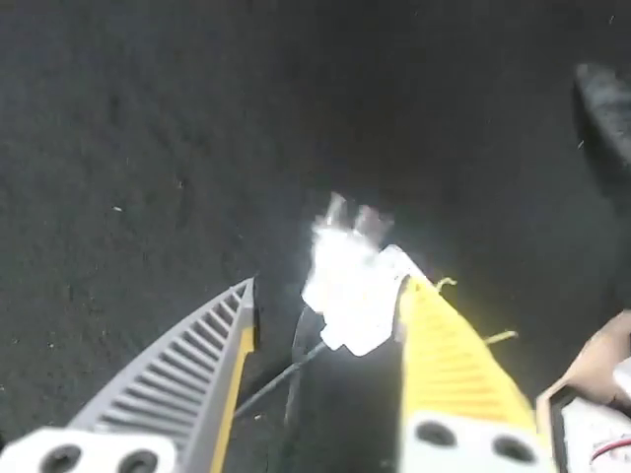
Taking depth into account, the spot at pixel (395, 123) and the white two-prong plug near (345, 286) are nine centimetres apart.
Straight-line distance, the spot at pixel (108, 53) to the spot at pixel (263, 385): eighteen centimetres.
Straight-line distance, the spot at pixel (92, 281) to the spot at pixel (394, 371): sixteen centimetres.
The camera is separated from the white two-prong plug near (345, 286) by twenty-three centimetres.
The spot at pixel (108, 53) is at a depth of twenty-two centimetres.
